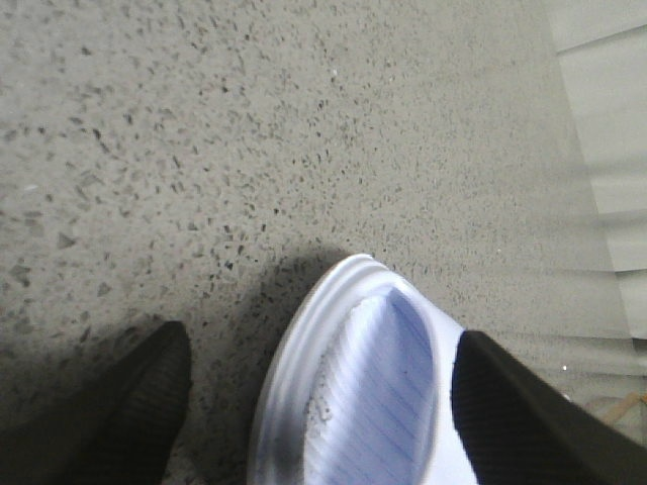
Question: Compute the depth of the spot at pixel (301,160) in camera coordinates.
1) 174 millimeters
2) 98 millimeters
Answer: 1

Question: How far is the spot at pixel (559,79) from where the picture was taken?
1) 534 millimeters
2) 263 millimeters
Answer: 1

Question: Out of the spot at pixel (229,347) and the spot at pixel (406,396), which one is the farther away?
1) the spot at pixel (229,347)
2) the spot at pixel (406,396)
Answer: 2

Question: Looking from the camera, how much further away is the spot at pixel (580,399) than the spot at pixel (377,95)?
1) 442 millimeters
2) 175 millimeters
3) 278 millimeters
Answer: 3

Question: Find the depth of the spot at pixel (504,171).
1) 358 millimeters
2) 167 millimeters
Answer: 1

